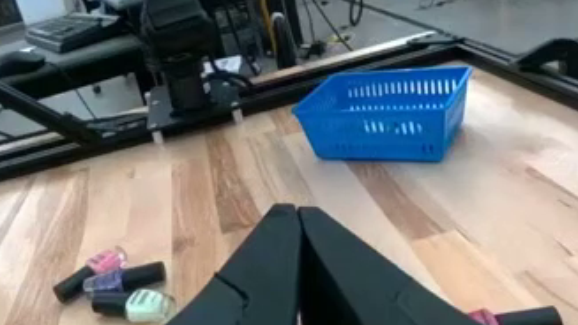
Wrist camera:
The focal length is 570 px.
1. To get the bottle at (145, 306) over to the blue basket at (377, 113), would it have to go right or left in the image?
right
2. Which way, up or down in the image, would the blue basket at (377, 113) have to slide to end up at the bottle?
down
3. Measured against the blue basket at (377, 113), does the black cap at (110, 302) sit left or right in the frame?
left
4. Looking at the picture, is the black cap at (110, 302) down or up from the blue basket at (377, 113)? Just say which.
down
